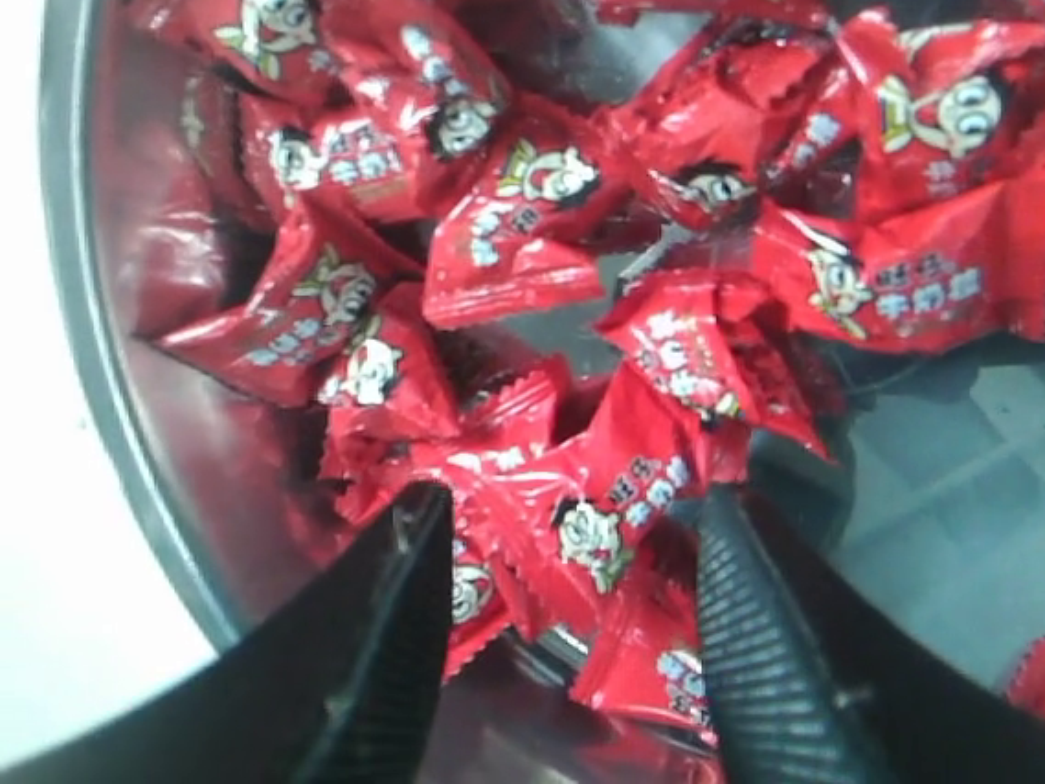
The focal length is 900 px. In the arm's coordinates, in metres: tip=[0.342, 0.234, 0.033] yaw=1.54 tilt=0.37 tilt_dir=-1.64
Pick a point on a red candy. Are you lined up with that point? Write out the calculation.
Red candy: pixel (597, 518)
Going straight down, the gripper lands at: (636, 461)
Error right in the picture ≈ -0.004 m
Error up in the picture ≈ -0.008 m
Picture right, in the arm's axes = (cos(yaw), sin(yaw)) = (cos(1.54), sin(1.54)) = (0.031, 1.000)
Picture up, in the arm's axes = (-sin(yaw), cos(yaw)) = (-1.000, 0.031)
Move = error right × picture right + error up × picture up = -0.004 × (0.031, 1.000) + (-0.008) × (-1.000, 0.031) = (0.008, -0.004) m
Goal = tip + move = (0.342, 0.234) + (0.008, -0.004) = (0.350, 0.230) m
Length of the move = √(0.008² + (-0.004)²) = 0.009 m
Lined up (within 0.02 m)? 0.009 < 0.02, so yes
